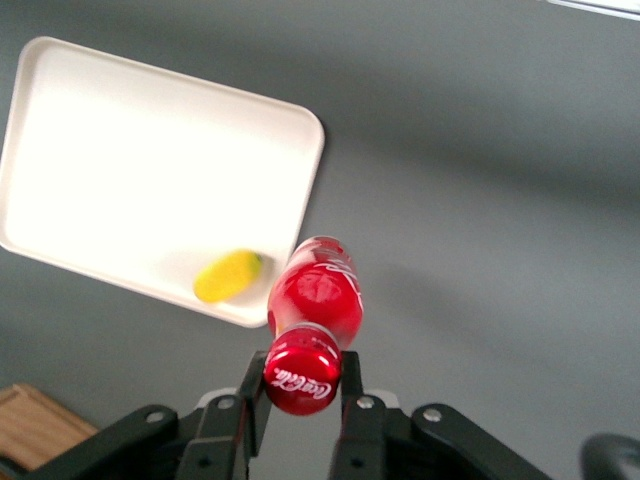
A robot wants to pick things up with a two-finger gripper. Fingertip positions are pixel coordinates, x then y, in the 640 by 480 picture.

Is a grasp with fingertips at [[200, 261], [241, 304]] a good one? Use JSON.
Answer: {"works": true}

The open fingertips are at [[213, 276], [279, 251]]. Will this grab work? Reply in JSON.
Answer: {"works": false, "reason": "finger_hits_object"}

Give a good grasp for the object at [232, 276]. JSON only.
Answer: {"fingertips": [[217, 250], [245, 298]]}

